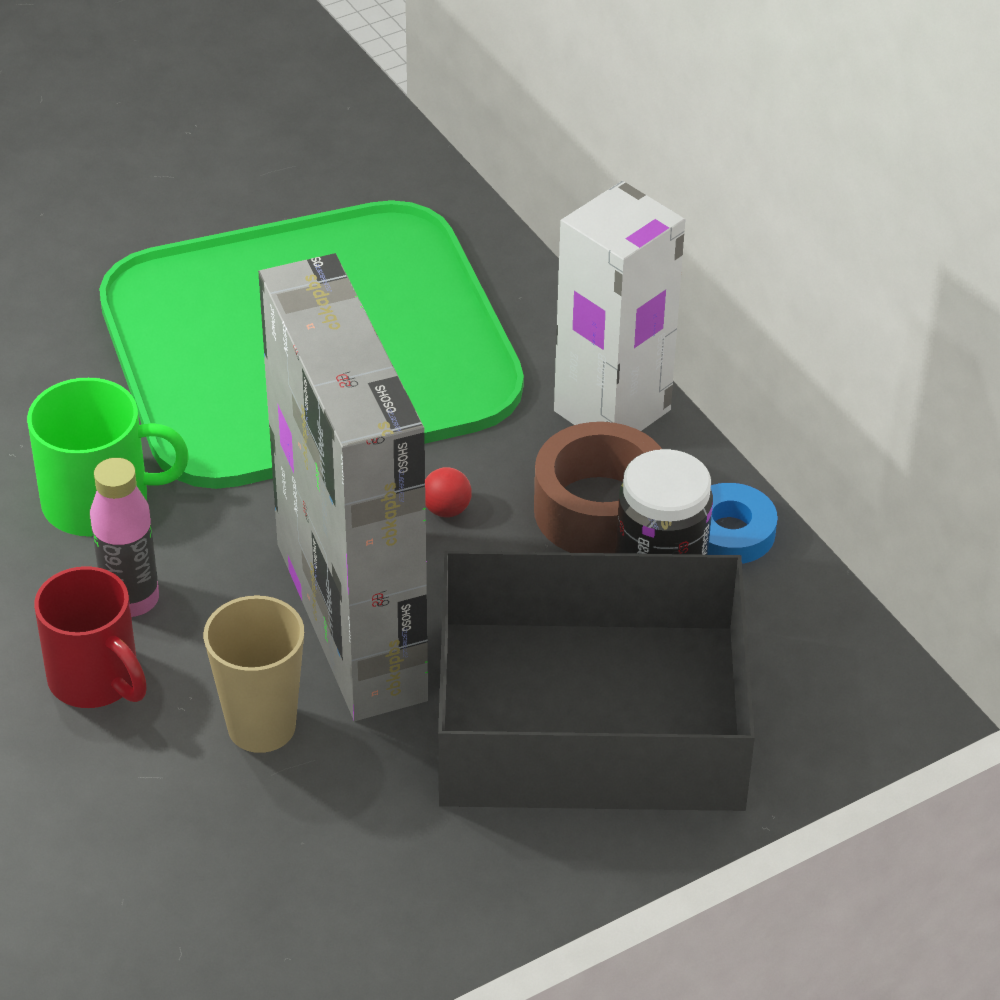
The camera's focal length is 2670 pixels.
Q: Give the 3D distance separating the mug seen at (88,638) and the tray seen at (215,334).
A: 0.42m
Q: How much deeper does the tray seen at (215,334) sit in the image than the mug seen at (88,638)?
A: 0.34m
Q: How far is the ball seen at (447,492) to point (17,165)?
A: 0.60m
Q: Camera-to-ball seen at (447,492) range?
A: 2.10m
Q: Tell me the distance between point (470,638) and point (690,388).
A: 0.77m
Q: What's the distance to point (17,165) from the camera position?
A: 2.44m
Q: Say the depth of point (690,388).
A: 2.74m
